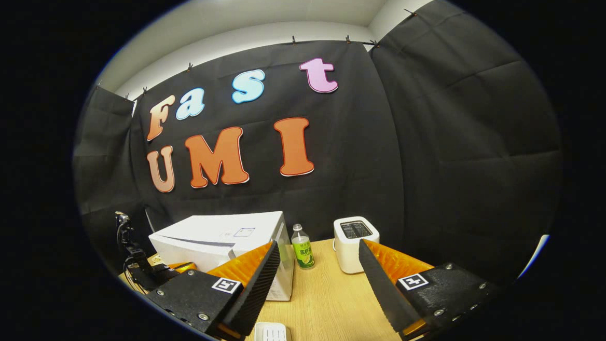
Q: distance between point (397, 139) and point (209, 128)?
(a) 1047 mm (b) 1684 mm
a

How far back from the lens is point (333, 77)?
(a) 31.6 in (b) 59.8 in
a

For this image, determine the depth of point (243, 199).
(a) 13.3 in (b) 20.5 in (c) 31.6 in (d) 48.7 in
c

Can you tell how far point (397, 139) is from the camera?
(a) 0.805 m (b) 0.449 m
a

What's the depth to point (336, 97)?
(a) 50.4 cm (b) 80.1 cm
b

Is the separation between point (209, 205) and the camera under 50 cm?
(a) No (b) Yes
a

